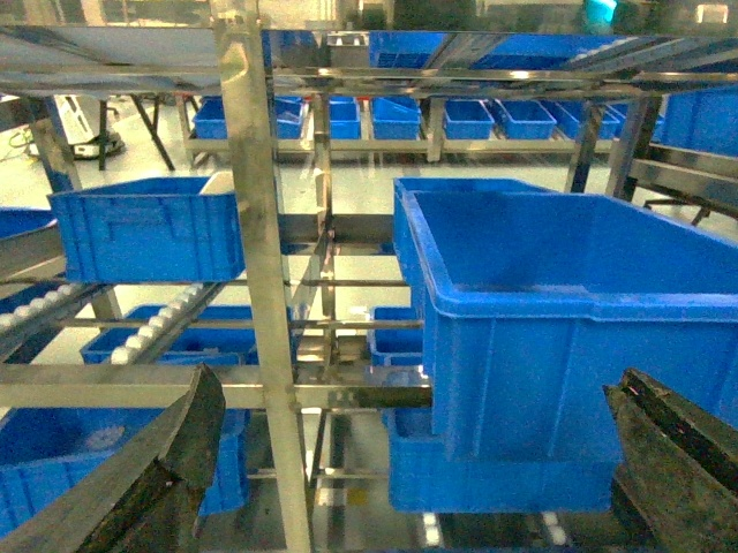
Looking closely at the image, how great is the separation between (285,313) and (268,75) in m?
0.242

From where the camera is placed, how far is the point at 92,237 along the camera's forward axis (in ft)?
2.765

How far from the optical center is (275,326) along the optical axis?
0.523 meters

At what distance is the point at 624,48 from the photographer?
53.8cm

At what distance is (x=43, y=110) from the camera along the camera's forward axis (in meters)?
1.053

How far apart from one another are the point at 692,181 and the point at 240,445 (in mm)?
990

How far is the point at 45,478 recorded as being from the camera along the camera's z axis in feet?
2.493

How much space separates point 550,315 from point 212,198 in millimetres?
663

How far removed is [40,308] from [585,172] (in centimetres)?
120.5

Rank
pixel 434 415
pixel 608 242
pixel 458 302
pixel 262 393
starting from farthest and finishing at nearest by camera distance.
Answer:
pixel 608 242 → pixel 262 393 → pixel 434 415 → pixel 458 302

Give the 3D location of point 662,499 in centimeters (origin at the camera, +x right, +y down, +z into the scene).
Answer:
(5.4, 4.1, 8.8)

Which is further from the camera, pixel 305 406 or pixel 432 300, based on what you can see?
pixel 305 406

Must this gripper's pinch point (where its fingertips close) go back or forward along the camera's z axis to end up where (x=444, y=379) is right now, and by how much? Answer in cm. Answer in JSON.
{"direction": "forward", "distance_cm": 31.0}

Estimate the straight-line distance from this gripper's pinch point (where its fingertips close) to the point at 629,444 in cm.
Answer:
4.9

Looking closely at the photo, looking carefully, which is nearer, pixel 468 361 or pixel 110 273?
pixel 468 361

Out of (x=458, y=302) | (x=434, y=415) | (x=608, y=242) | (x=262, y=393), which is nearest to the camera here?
(x=458, y=302)

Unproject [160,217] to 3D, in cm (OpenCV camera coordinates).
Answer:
(-39.1, -12.2, 83.2)

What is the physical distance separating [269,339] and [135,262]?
47.4 centimetres

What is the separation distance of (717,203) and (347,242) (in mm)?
830

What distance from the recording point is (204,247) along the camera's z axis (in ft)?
2.830

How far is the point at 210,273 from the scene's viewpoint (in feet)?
2.885

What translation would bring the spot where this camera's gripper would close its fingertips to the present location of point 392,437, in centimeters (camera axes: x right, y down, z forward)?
(1.3, 23.2, 67.7)

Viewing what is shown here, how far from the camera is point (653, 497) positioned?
9.3cm

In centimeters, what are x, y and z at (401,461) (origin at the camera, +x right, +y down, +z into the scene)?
(3.8, 29.9, 78.6)

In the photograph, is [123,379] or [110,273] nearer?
[123,379]

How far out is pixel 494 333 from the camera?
14.60 inches

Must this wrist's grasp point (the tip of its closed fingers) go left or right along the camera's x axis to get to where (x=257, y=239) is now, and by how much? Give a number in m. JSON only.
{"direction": "left", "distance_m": 0.132}
